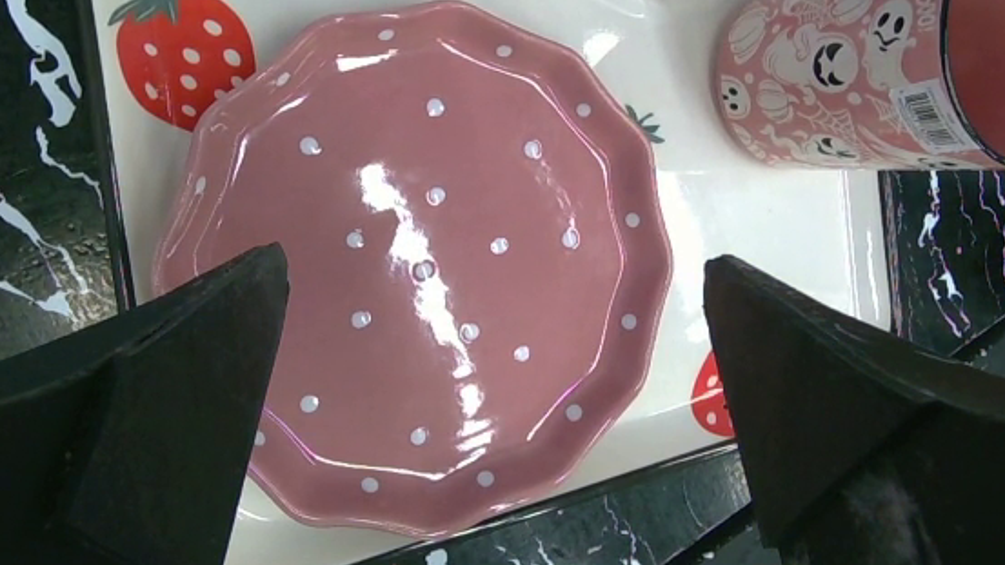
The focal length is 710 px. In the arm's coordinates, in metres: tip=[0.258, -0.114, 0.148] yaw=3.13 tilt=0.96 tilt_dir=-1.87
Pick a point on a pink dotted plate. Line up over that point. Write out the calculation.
Pink dotted plate: pixel (451, 180)
Where the gripper would land: (374, 239)
Gap right in the picture ≈ 0.030 m
Gap up in the picture ≈ 0.022 m
Picture right, in the arm's axes = (cos(yaw), sin(yaw)) = (cos(3.13), sin(3.13)) = (-1.000, 0.012)
Picture up, in the arm's axes = (-sin(yaw), cos(yaw)) = (-0.012, -1.000)
Move = gap right · picture right + gap up · picture up = 0.030 · (-1.000, 0.012) + 0.022 · (-0.012, -1.000) = (-0.030, -0.022) m
New position = tip + move = (0.258, -0.114) + (-0.030, -0.022) = (0.228, -0.136) m
Distance to move = √((-0.030)² + (-0.022)²) = 0.037 m
Lined up already (within 0.02 m)? 0.037 ≥ 0.02, so no
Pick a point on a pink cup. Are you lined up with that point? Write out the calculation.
Pink cup: pixel (938, 53)
Where the gripper would land: (374, 239)
Gap right in the picture ≈ 0.158 m
Gap up in the picture ≈ 0.064 m
Picture right, in the arm's axes = (cos(yaw), sin(yaw)) = (cos(3.13), sin(3.13)) = (-1.000, 0.012)
Picture up, in the arm's axes = (-sin(yaw), cos(yaw)) = (-0.012, -1.000)
Move = gap right · picture right + gap up · picture up = 0.158 · (-1.000, 0.012) + 0.064 · (-0.012, -1.000) = (-0.159, -0.062) m
New position = tip + move = (0.258, -0.114) + (-0.159, -0.062) = (0.099, -0.176) m
Distance to move = √((-0.159)² + (-0.062)²) = 0.171 m
Lined up (within 0.02 m)? 0.171 ≥ 0.02, so no
